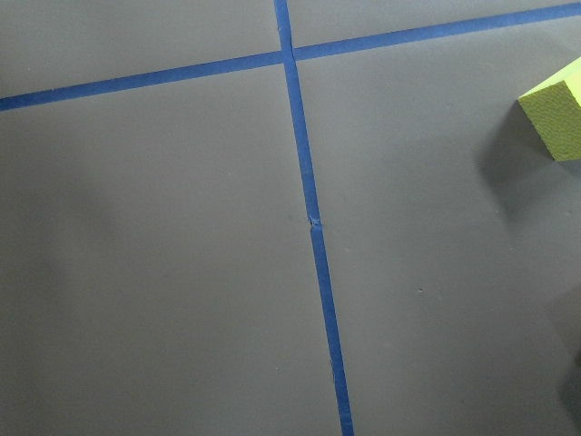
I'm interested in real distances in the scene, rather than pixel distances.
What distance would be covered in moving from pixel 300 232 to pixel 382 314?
95 mm

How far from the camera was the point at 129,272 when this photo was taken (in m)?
0.345

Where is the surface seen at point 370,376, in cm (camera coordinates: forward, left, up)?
(35.1, -6.6, -13.0)

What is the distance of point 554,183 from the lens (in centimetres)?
33.9

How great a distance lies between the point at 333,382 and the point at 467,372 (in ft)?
0.368

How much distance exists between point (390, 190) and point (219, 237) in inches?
5.65

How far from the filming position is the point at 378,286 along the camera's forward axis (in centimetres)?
34.6

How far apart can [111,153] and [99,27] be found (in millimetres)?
97

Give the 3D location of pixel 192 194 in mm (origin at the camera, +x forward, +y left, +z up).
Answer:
(340, 79, 21)

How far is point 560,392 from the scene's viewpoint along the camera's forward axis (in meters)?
0.353

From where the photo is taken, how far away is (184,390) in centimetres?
35.2

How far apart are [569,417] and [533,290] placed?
116 millimetres

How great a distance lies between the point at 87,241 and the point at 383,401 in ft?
0.910

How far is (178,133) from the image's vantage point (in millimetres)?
336

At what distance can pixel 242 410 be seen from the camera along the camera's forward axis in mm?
353

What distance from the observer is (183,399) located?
0.353m

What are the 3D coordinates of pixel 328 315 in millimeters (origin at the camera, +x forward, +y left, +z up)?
(347, -31, -78)

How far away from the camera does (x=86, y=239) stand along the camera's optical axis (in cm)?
34.2

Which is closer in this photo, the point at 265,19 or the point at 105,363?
the point at 265,19
